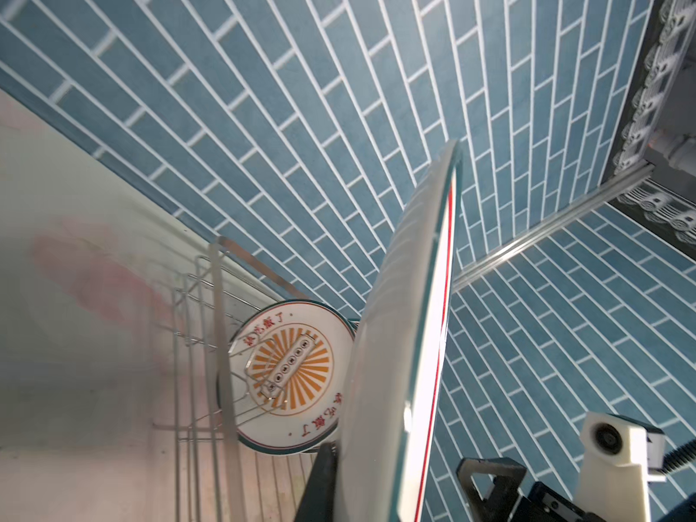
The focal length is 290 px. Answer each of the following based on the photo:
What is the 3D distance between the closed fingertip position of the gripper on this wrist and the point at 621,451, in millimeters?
240

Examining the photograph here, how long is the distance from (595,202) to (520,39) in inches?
21.36

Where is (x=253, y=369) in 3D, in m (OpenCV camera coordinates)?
(-0.121, 0.131, 0.366)

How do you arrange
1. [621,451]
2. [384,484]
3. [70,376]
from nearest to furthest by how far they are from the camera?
[384,484] → [621,451] → [70,376]

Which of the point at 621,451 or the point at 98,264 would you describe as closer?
the point at 621,451

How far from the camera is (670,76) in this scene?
637mm

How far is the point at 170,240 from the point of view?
0.440 m

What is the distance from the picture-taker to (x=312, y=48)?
42.0 centimetres

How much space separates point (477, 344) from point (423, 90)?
1.993 ft

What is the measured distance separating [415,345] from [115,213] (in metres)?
0.443

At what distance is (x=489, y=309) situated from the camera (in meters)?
0.828

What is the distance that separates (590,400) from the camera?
632 mm

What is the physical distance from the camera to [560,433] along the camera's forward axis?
625mm

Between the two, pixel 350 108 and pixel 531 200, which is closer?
pixel 350 108

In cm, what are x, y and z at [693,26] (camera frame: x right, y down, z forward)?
(62.2, -39.2, 57.8)

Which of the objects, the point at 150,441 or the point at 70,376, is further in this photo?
the point at 150,441

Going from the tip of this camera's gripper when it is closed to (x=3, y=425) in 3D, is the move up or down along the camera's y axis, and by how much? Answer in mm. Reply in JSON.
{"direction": "down", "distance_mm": 44}

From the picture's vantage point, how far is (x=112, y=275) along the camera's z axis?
321 millimetres

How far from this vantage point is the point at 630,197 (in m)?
0.803

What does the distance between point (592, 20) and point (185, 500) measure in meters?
0.839

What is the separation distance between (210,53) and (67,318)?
0.331 meters

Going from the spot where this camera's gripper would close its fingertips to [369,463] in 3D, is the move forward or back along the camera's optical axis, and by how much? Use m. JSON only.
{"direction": "back", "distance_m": 0.027}

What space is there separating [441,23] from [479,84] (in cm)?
12.4

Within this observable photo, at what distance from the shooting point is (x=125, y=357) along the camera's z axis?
0.282 m

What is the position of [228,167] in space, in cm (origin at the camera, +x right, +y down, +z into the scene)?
(-19.6, -13.9, 48.4)

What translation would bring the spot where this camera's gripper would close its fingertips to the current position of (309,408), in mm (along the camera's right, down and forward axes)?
(-43, 105, 242)

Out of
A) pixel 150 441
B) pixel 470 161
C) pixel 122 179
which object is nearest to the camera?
pixel 150 441
